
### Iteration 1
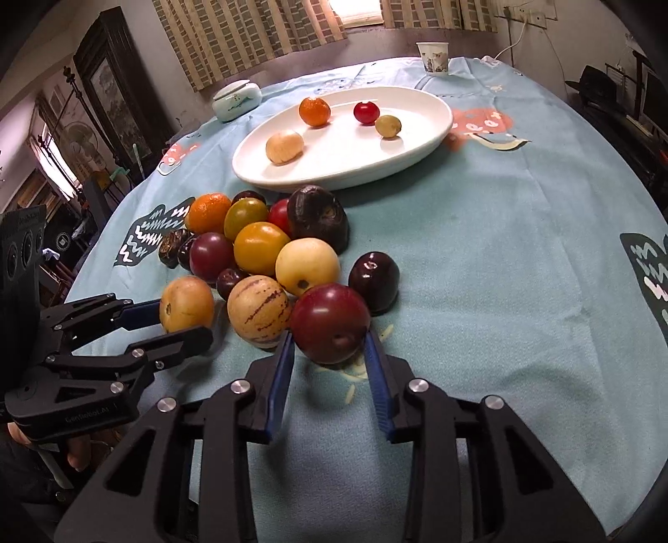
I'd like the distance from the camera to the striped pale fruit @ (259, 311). About 12.6 centimetres from the camera.
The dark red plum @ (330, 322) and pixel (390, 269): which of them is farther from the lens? Pixel (390, 269), I'd say.
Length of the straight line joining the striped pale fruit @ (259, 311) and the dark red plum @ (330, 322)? Around 3.9 centimetres, point to point.

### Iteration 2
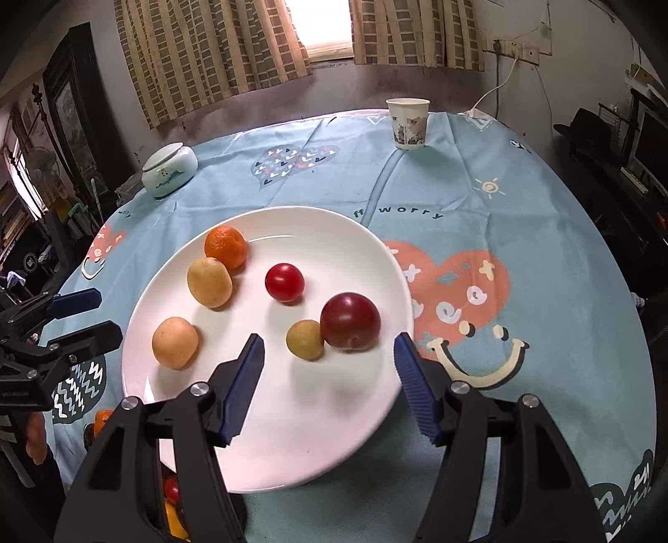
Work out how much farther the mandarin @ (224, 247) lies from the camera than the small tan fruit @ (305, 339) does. 6.5 centimetres more distance.
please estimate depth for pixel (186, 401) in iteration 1 13.5 centimetres from the camera.
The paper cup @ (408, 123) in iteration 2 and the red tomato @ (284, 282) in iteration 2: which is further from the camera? The paper cup lies farther out.

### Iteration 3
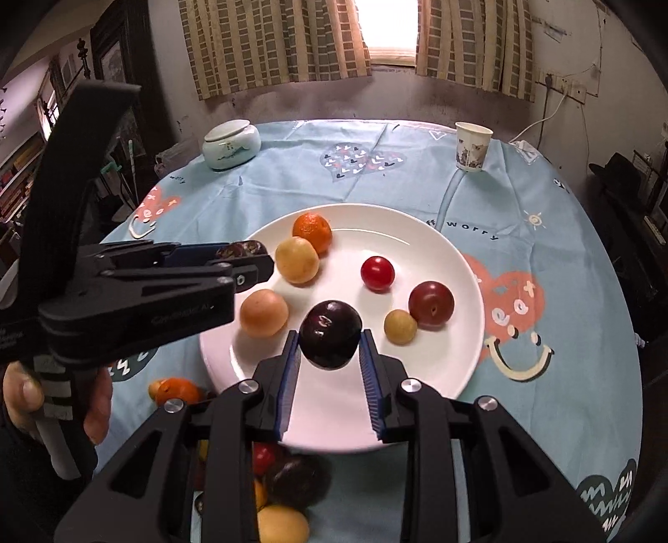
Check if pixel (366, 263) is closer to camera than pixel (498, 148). yep
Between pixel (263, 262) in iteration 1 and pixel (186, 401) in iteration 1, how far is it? Estimated: 11.0 centimetres.

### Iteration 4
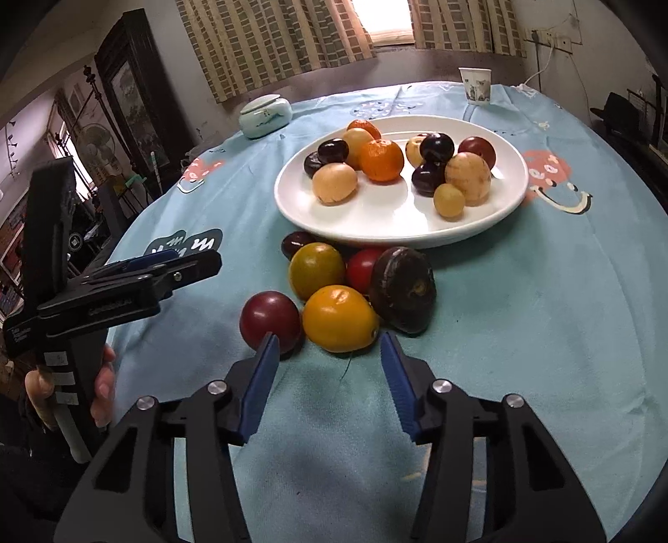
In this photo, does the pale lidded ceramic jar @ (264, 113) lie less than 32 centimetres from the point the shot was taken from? nope
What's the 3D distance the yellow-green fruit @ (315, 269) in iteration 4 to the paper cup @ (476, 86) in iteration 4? That's roughly 52.1 centimetres.
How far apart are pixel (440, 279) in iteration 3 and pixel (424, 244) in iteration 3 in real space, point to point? Estimated: 4.3 centimetres.

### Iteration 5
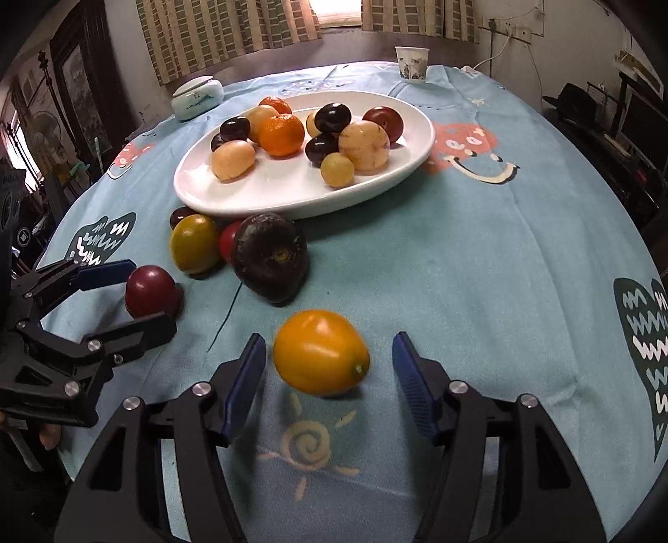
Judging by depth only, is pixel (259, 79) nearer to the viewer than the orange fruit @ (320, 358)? nope
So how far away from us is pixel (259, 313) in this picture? Looks like 14.3 centimetres.
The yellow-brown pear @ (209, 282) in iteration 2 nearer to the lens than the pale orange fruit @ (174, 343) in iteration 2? nope
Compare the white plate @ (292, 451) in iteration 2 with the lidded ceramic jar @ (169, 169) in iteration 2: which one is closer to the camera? The closer one is the white plate.
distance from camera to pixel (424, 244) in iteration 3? Estimated at 25.9 centimetres.
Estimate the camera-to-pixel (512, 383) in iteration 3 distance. Approximately 16.9 centimetres.
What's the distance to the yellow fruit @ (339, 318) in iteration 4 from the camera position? Looks like 13.0 centimetres.
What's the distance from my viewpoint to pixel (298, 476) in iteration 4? That's 10.2 centimetres.
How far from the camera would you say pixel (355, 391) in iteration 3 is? 18.8 centimetres, roughly.
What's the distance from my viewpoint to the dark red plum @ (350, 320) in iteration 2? Close to 15.8 centimetres.
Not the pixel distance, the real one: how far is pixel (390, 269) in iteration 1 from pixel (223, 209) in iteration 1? Approximately 16.5 centimetres.
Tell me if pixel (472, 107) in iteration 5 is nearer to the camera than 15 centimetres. nope
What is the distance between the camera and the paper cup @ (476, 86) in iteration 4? It's about 35.3 centimetres away.
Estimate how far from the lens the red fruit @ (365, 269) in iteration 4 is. Estimated at 15.3 centimetres.
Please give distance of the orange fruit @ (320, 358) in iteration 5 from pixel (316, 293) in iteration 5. They're about 5.5 centimetres apart.
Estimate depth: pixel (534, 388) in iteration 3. It's roughly 15.9 centimetres from the lens.
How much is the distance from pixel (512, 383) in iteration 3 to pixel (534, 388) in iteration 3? Approximately 2.6 centimetres.
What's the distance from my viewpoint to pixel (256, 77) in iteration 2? Looks like 74.2 centimetres.
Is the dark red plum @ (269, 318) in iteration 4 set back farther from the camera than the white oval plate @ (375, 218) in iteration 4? nope
